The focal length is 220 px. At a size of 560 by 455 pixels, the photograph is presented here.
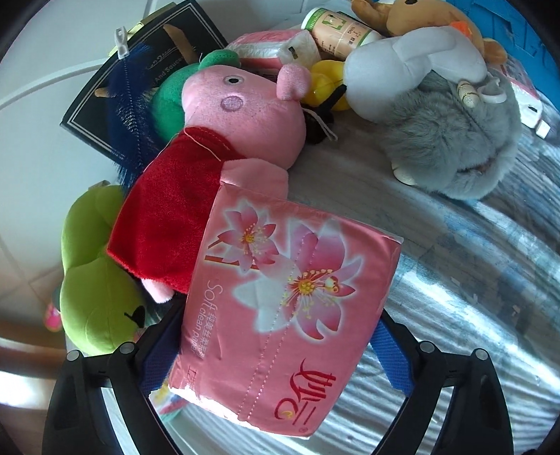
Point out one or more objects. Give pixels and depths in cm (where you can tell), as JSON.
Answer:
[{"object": "pink tissue pack", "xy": [281, 316], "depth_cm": 8.1}, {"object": "pig plush", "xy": [246, 114], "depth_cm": 13.5}, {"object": "striped tabletop", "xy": [477, 280]}]

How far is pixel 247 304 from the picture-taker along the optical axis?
0.271ft

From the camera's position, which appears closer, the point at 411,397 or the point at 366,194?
the point at 411,397

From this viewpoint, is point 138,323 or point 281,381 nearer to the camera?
point 281,381

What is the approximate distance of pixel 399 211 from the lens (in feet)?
0.48

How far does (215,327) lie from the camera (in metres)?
0.08

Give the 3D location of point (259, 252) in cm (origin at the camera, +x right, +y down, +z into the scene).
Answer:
(-0.8, 1.0, 8.5)

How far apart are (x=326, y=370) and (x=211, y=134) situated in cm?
14.8

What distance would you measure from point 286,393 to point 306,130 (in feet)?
0.63

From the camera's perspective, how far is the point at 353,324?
7.8cm

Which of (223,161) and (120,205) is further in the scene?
(120,205)

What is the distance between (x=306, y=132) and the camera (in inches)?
7.23

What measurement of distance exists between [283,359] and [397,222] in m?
0.12

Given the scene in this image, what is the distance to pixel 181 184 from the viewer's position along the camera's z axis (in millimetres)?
119

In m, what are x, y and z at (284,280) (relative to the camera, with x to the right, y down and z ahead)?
(0.002, 0.020, 0.083)

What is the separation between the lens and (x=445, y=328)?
0.11 metres

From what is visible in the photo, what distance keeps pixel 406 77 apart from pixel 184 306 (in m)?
0.19

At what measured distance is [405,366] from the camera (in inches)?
2.31
